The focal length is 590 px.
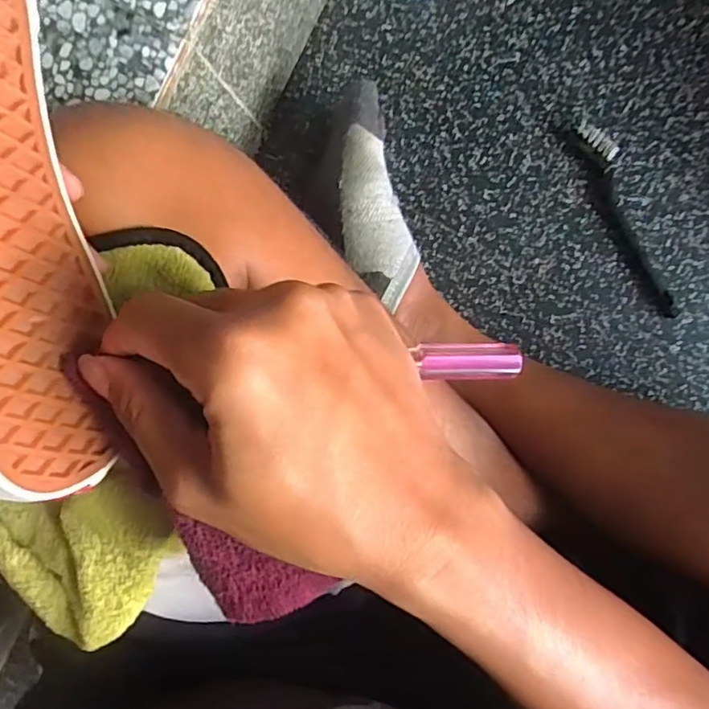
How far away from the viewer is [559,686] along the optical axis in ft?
0.691

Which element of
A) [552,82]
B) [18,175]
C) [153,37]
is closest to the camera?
[18,175]

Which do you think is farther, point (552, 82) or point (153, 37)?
point (552, 82)

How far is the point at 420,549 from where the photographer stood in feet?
0.624

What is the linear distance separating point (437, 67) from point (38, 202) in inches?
14.92

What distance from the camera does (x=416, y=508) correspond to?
0.191 metres

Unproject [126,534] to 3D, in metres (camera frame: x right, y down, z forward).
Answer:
(-0.110, 0.086, 0.284)

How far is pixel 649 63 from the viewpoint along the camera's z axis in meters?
0.481

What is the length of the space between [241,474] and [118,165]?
6.29 inches

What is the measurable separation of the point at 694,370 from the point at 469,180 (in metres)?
0.248

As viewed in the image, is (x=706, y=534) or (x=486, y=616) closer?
(x=486, y=616)

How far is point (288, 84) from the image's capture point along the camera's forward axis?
502 mm

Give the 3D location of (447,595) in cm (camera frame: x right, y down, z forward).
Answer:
(3.0, 7.9, 19.3)

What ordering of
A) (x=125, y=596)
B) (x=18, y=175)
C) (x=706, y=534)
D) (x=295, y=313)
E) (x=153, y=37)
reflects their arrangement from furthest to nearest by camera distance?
(x=706, y=534) > (x=153, y=37) > (x=125, y=596) > (x=18, y=175) > (x=295, y=313)

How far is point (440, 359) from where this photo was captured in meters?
0.241

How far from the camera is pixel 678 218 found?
48.9 centimetres

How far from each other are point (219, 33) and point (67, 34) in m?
0.086

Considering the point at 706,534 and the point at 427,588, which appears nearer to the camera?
the point at 427,588

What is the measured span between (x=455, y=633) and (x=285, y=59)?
441 millimetres

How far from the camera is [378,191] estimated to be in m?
0.435

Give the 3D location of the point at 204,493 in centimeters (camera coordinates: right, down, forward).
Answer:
(-4.7, 4.4, 18.7)

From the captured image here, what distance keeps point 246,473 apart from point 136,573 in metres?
0.151

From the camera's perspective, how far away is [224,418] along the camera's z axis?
6.73 inches
